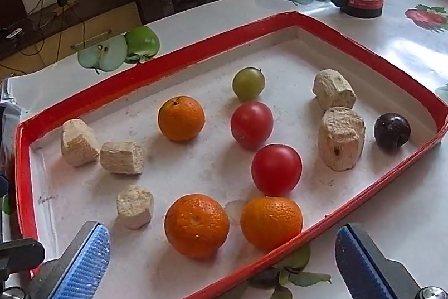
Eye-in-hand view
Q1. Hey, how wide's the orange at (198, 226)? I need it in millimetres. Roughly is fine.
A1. 34 mm

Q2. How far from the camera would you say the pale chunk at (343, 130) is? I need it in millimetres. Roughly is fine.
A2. 215 mm

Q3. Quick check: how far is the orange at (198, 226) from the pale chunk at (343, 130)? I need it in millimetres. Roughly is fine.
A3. 112 mm

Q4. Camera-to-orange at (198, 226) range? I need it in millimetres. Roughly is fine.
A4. 176 mm

